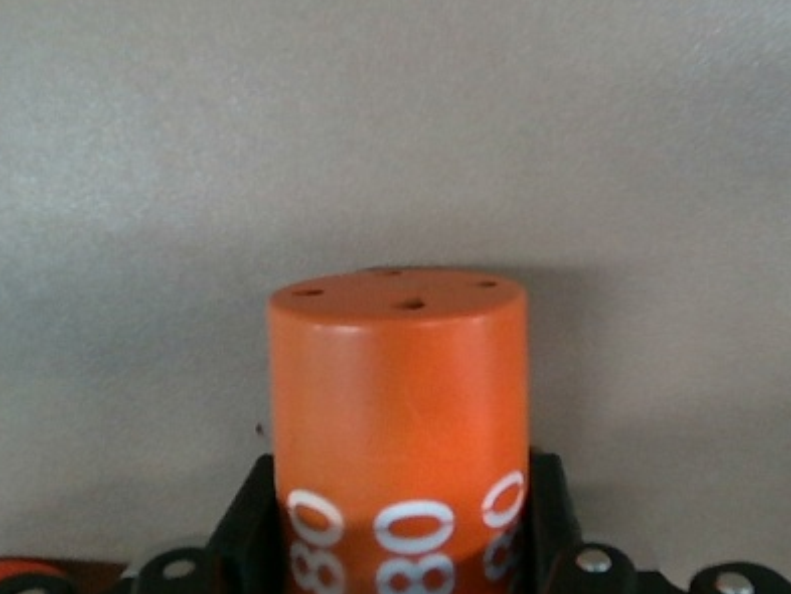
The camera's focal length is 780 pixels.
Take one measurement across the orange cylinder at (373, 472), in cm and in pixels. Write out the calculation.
Actual size ~ 4.3 cm
Edge pixels: (276, 472), (526, 472)
Size in the image = 526 - 276 = 250 px
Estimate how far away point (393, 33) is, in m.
0.15
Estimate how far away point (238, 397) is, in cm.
16.2
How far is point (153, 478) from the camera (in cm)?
16.5
